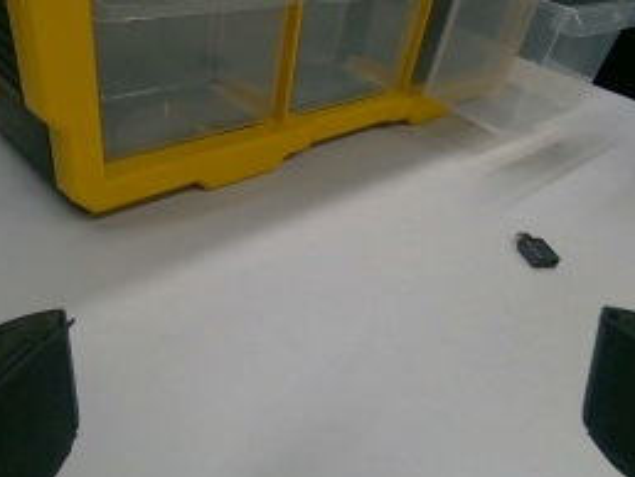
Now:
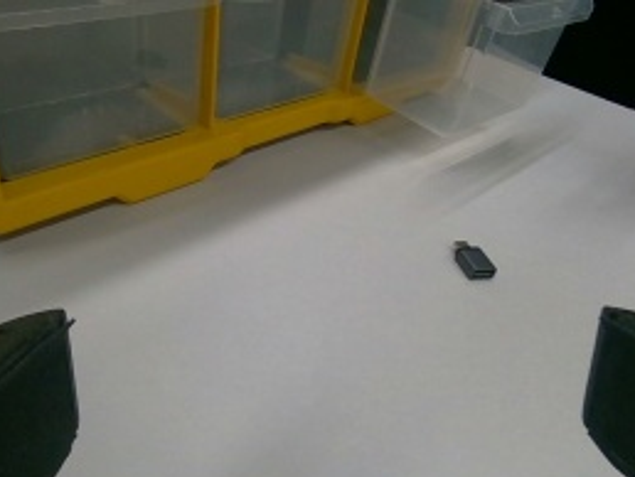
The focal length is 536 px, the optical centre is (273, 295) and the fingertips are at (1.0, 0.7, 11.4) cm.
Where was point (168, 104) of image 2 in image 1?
[243, 98]
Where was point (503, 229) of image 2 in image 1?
[559, 223]
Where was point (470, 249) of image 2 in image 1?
[533, 239]
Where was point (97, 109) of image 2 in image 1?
[176, 102]
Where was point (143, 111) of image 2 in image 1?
[219, 105]
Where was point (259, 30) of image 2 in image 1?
[323, 33]
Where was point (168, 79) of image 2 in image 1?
[241, 76]
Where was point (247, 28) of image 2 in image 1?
[313, 31]
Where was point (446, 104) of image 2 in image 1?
[498, 106]
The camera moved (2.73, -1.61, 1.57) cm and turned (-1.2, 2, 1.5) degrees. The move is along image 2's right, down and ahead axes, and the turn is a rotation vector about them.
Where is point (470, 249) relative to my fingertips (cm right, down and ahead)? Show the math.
Match in image 1: (533, 239)
Lens distortion: small
With the camera's turn undone = (533, 239) rotated by (1.2, -2, -1.5) degrees = (509, 222)
Shift in x = 509 - 470 = 39 px
Pixels from centre = 509 - 273 = 236 px
Depth = (focal length × move right - pixels from centre × move ahead) / shift = (536 × 2.73 - 236 × 1.57) / 39 = (1463.28 - 370.52) / 39 = 1092.76 / 39 = 28.0 cm
Right of the camera = (x - centre x) × depth / focal length = (470 - 273) × 28.0 / 536 = 10.3 cm
Down from the camera = (y - centre y) × depth / focal length = (249 - 295) × 28.0 / 536 = -2.4 cm
From the fingertips = (right, down, depth) - fingertips = (10.3, -2.4, 28.0) - (1.0, 0.7, 11.4) = (9.3, -3.1, 16.6) cm
If I closed now, would that point be between the fingertips? no
